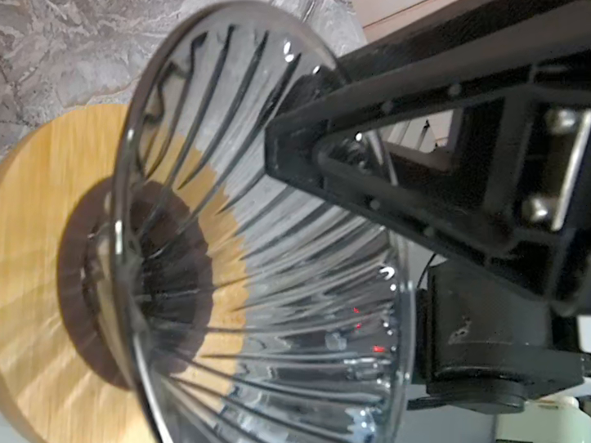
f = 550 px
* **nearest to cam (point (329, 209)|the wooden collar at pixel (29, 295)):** wooden collar at pixel (29, 295)
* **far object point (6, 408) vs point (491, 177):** point (491, 177)
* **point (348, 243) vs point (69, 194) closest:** point (69, 194)
